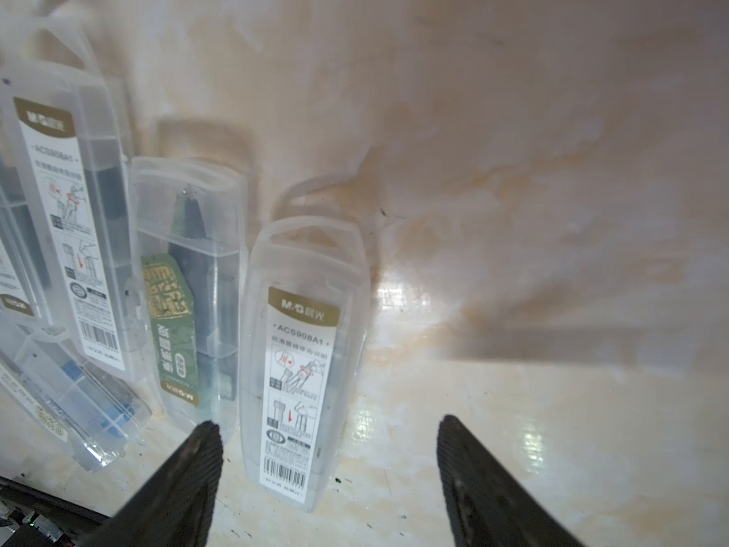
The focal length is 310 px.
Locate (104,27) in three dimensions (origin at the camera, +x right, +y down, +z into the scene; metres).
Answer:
(-0.085, -0.075, 0.088)

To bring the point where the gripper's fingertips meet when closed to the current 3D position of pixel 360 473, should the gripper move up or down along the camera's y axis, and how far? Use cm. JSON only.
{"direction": "down", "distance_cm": 4.5}

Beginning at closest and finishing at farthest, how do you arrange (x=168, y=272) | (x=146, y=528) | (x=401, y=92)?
(x=146, y=528) → (x=401, y=92) → (x=168, y=272)

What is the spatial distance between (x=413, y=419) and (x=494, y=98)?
112 millimetres

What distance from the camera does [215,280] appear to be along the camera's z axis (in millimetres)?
107

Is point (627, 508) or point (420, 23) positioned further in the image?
point (627, 508)

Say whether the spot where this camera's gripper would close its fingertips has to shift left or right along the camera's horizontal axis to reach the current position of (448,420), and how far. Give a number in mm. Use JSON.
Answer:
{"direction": "right", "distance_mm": 40}

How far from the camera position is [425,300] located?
10.7 centimetres

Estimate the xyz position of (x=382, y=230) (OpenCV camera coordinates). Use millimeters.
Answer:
(5, -13, 99)

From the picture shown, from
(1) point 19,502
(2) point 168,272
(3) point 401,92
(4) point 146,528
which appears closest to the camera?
(4) point 146,528

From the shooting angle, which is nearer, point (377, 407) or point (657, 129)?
point (657, 129)

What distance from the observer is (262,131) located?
0.304 ft

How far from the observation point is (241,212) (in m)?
0.106

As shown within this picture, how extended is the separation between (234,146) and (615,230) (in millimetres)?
111

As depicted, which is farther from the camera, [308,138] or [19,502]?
[19,502]

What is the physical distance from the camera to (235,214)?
0.103 meters

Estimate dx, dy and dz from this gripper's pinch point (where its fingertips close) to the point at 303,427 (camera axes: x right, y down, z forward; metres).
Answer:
(-0.015, 0.011, 0.029)

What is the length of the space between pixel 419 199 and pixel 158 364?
0.428ft

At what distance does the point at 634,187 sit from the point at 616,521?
0.392 feet

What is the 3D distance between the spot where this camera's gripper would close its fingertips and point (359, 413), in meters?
0.046

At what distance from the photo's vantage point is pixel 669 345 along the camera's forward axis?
0.096 meters

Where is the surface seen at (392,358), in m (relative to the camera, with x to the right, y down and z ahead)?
(0.010, 0.031, 0.122)

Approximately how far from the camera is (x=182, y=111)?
9.5 centimetres

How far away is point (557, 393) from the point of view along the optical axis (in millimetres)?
111

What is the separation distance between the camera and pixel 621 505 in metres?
0.125

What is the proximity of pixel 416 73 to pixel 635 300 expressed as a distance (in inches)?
3.22

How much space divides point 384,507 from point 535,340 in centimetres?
11.9
